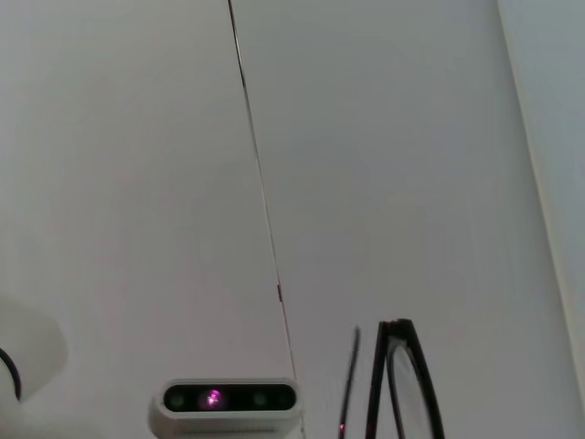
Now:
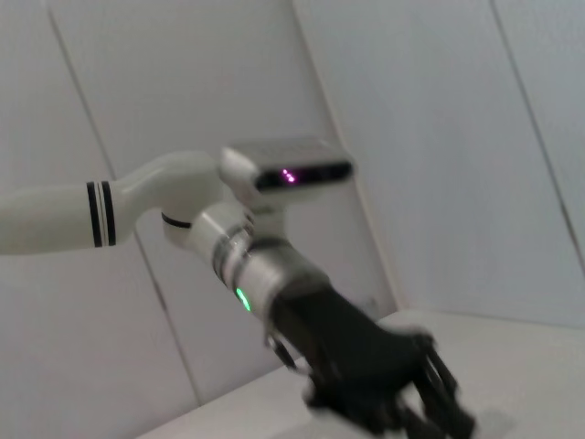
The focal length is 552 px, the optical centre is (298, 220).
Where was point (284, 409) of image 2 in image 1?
out of view
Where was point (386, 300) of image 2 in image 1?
out of view
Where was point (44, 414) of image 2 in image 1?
out of view
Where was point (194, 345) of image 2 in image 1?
out of view
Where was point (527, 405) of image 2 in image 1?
out of view
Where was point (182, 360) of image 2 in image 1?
out of view
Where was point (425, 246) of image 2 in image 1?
out of view
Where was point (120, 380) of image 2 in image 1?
out of view
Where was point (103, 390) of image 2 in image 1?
out of view
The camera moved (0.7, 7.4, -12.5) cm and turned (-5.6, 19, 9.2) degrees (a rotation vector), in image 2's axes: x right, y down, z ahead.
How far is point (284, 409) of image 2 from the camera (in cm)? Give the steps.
In image 1: out of view, so can't triangulate
Depth ≈ 79.3 cm
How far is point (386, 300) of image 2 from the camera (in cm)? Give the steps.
In image 1: out of view, so can't triangulate
Depth ≈ 104.2 cm
